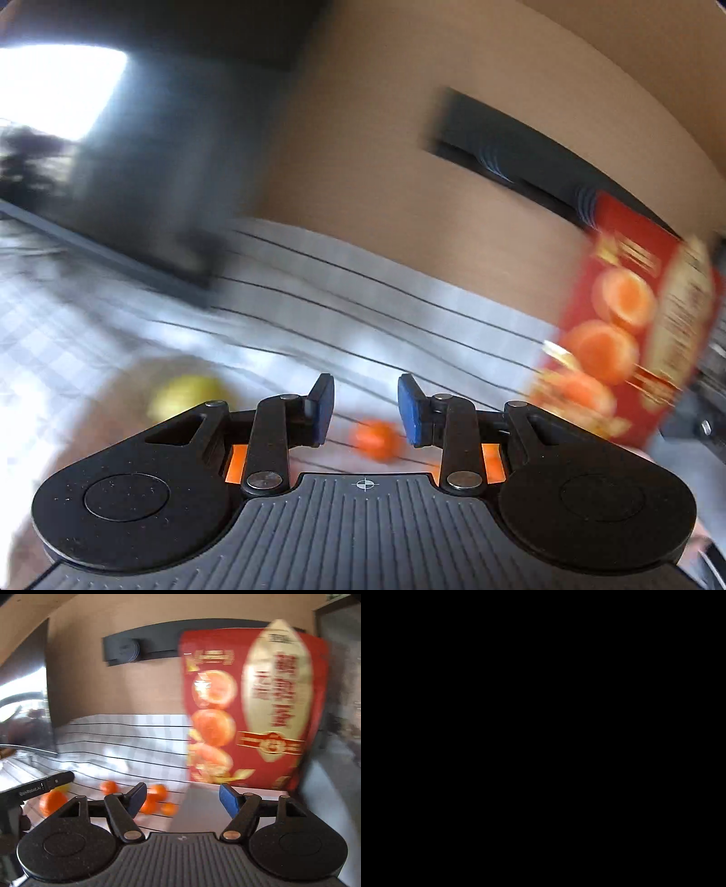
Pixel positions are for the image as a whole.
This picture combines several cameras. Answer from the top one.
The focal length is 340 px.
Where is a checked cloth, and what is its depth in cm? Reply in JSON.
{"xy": [409, 314], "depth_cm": 40.8}
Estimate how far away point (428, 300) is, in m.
0.404
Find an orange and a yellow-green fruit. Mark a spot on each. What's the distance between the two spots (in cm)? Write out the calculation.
Orange: at (375, 439), depth ≈ 28.1 cm
Yellow-green fruit: at (188, 396), depth ≈ 20.5 cm
Gap across the image ≈ 14.3 cm
Depth gap = 28.1 - 20.5 = 7.6 cm
Total distance = √(gap across the image² + depth gap²) = √(14.3² + 7.6²) = 16.2 cm
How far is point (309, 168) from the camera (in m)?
0.366
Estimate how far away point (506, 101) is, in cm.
34.0
